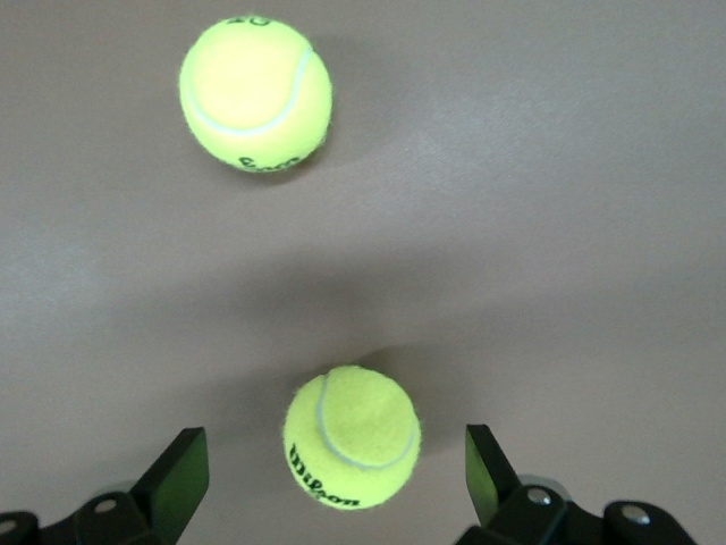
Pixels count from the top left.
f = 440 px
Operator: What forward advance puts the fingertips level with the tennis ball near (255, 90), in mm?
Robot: 30
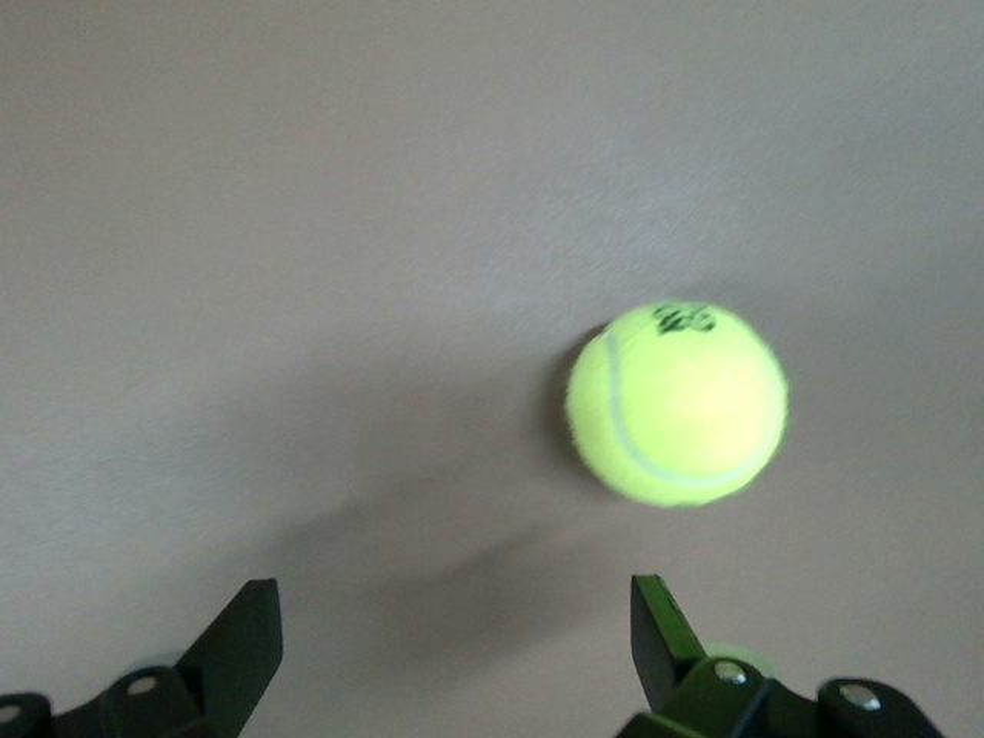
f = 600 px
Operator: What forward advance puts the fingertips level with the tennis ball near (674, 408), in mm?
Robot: 14
